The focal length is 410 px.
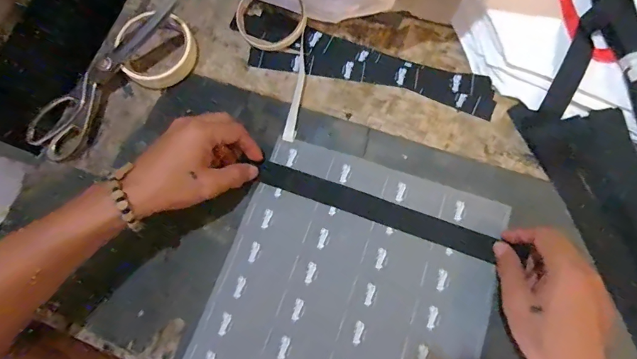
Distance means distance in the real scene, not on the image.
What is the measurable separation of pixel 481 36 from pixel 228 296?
0.388 metres

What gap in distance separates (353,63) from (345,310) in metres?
0.273

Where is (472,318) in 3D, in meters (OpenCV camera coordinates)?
(0.145, 0.130, 0.386)

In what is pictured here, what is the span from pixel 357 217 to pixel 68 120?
34.3cm

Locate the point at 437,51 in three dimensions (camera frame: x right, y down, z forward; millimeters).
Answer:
(140, -151, 463)

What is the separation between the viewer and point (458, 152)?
436 millimetres

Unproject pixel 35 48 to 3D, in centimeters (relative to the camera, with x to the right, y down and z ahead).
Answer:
(-35.2, -16.4, 51.1)

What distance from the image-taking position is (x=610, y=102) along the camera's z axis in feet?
1.334

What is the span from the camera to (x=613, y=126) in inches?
16.05

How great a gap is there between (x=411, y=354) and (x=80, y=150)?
1.362ft

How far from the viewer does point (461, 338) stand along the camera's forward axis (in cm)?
38.3

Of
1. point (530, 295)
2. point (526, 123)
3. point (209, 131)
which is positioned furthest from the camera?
point (526, 123)

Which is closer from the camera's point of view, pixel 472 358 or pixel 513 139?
pixel 472 358

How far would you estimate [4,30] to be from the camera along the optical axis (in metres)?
0.448

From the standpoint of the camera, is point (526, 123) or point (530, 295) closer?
point (530, 295)

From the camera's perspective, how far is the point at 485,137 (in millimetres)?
436

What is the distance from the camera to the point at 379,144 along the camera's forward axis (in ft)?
1.451

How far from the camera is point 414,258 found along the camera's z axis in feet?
1.346

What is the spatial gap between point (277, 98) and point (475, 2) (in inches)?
9.85

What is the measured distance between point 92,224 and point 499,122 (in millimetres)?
407

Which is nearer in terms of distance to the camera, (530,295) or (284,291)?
(530,295)

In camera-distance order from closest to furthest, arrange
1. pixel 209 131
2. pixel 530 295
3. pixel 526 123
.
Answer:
pixel 530 295, pixel 209 131, pixel 526 123

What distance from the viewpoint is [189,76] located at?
48.0 centimetres
